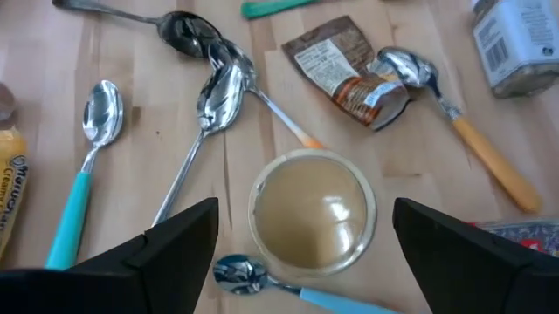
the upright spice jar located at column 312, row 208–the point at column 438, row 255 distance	5.6 cm
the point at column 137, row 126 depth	26.1 cm
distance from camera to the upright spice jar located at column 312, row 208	12.8 cm
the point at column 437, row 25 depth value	28.7 cm
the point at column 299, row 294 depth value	21.4 cm
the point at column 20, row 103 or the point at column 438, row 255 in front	The point at column 438, row 255
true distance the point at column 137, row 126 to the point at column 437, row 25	31.2 cm
